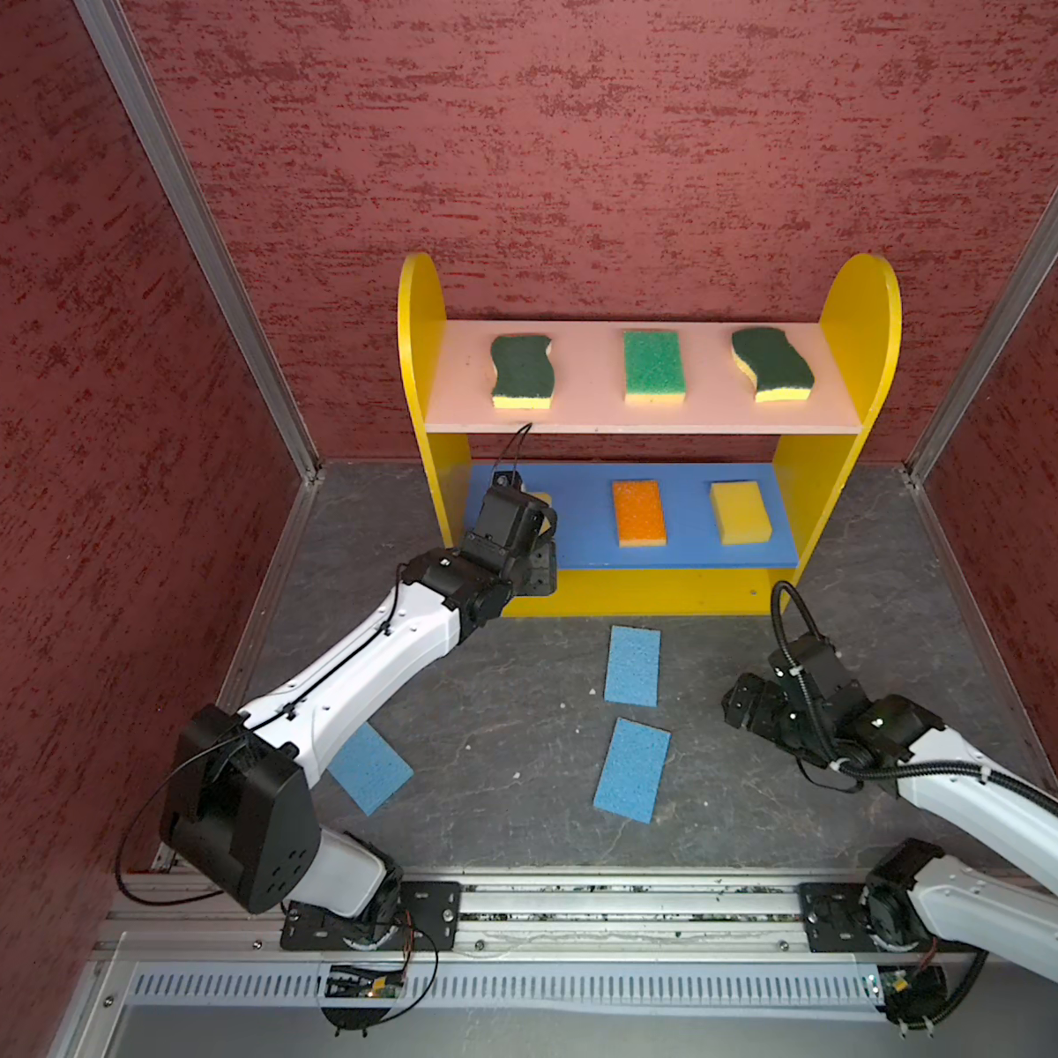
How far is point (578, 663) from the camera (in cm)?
97.7
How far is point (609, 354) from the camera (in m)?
0.781
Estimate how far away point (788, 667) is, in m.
0.648
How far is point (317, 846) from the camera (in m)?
0.480
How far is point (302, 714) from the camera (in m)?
0.455
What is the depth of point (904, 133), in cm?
81.0
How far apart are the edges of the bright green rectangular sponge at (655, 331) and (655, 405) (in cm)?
11.2
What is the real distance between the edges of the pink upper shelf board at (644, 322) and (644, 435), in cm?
16.8
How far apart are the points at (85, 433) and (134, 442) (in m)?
0.078
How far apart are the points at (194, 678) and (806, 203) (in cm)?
110.3
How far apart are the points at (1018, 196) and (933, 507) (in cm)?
55.5
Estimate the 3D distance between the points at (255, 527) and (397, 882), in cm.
67.6
